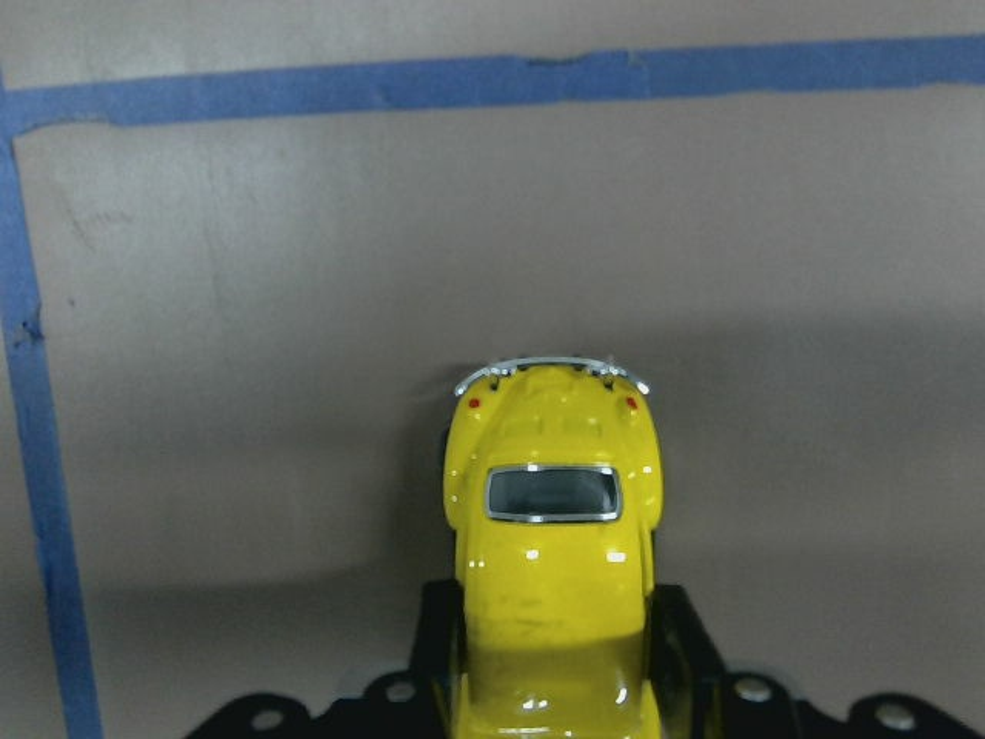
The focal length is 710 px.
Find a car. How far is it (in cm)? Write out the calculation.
Position in the image: (551, 485)
Endpoints: (456, 548), (651, 548)
Span in the image = 651 - 456 = 195 px
Actual span ~ 3.9 cm
Distance from the camera = focal length * actual span / span in the image = 710 * 3.9 / 195 = 14.2 cm
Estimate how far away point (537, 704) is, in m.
0.13
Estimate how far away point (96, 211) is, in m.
0.17
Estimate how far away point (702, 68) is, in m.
0.15
